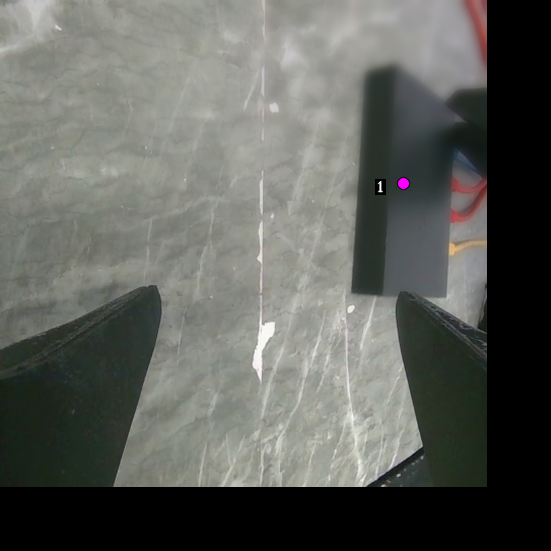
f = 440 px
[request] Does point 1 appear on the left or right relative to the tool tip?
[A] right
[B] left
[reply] [A]
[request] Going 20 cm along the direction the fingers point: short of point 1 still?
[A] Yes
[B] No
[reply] [B]
